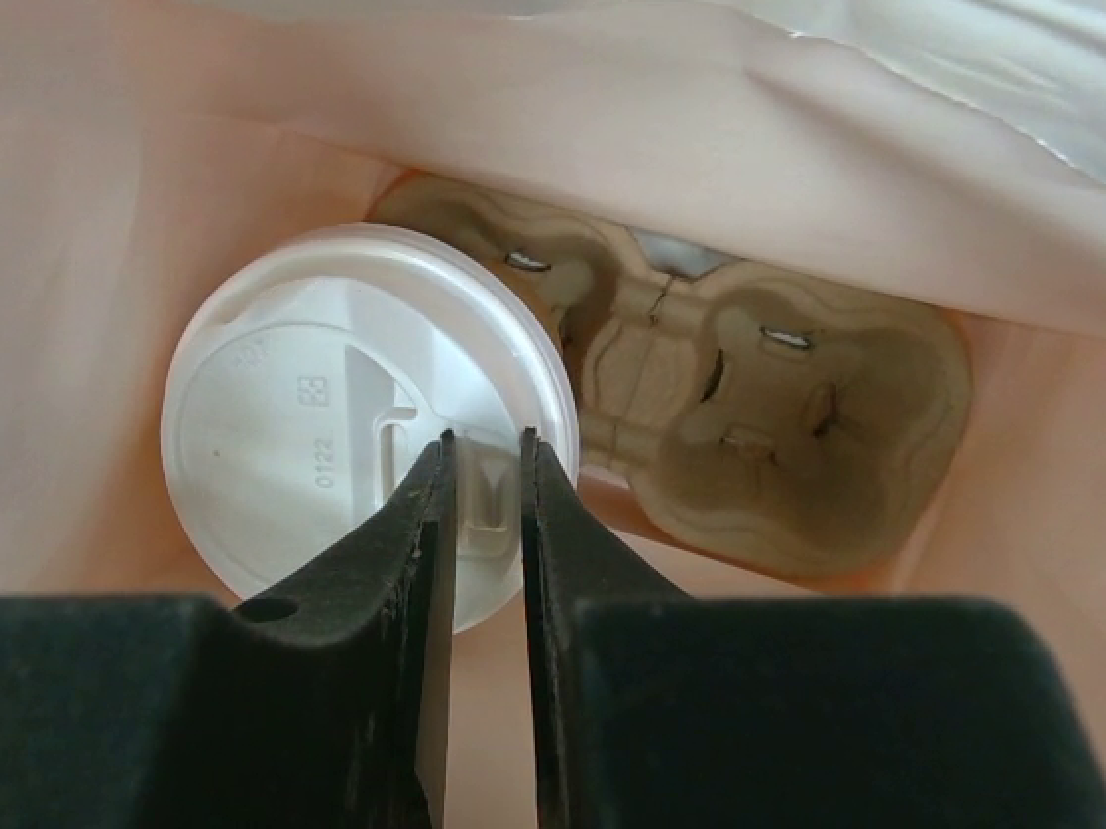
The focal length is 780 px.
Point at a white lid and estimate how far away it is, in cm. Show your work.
Pixel: (363, 342)
Opposite edges: (166, 389), (578, 450)
Span in pixels = sqrt((578 - 166)^2 + (450 - 389)^2) = 416 px
Real span: about 8.2 cm
Depth = focal length * real span / span in pixels = 780 * 8.2 / 416 = 15.4 cm
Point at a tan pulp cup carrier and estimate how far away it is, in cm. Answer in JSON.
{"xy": [777, 411], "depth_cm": 28.3}
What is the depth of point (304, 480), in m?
0.156
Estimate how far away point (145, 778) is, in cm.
3.3
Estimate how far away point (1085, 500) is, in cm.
18.2
